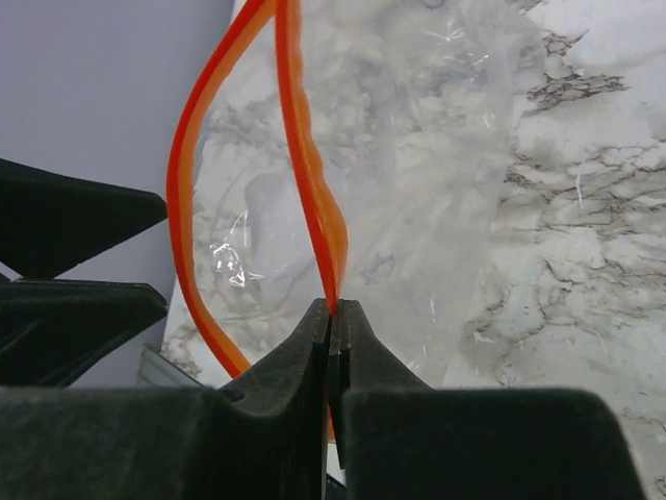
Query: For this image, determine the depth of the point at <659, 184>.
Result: 0.282 metres
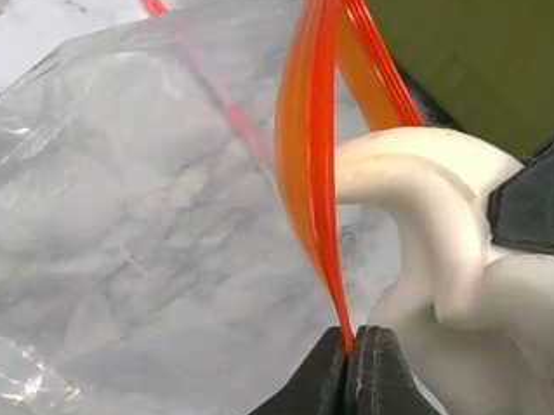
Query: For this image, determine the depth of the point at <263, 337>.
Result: 0.395 metres
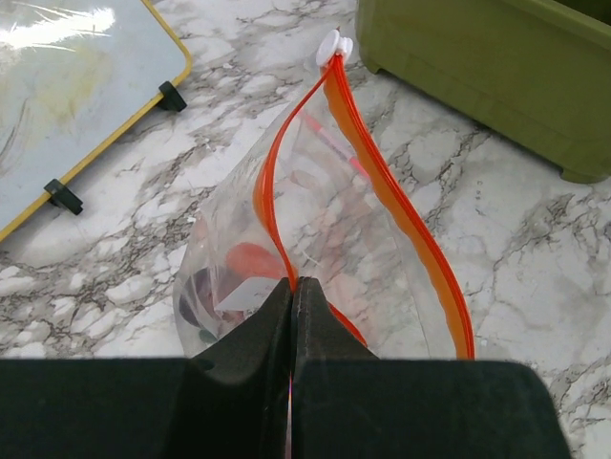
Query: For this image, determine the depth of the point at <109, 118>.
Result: 0.402 metres
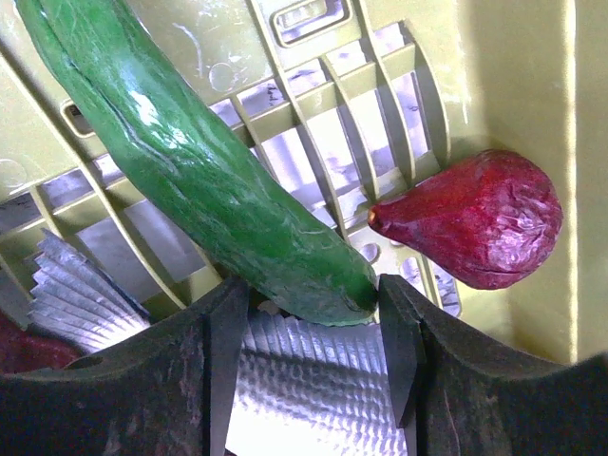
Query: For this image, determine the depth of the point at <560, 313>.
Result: 0.175 metres
